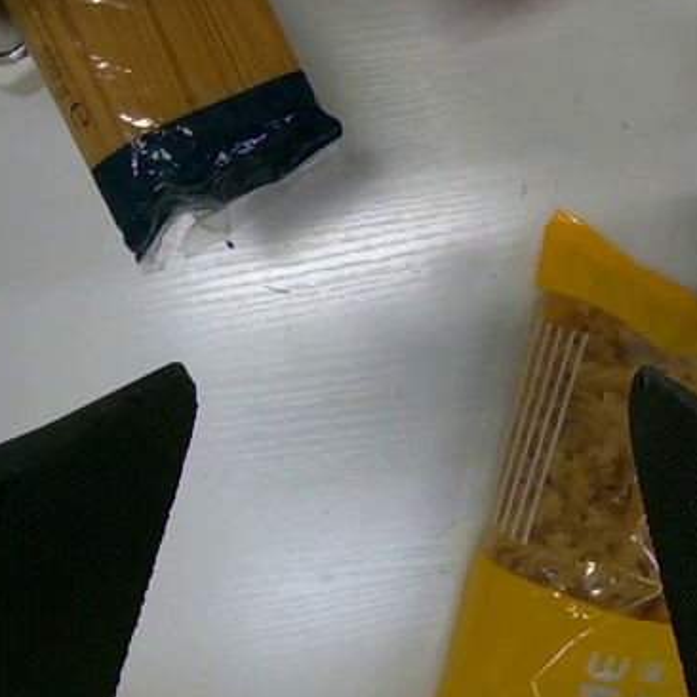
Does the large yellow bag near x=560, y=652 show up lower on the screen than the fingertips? Yes.
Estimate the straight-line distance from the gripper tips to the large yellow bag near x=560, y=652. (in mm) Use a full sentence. The distance separating the large yellow bag near x=560, y=652 from the fingertips is 184 mm.
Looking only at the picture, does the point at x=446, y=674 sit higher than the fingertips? No.
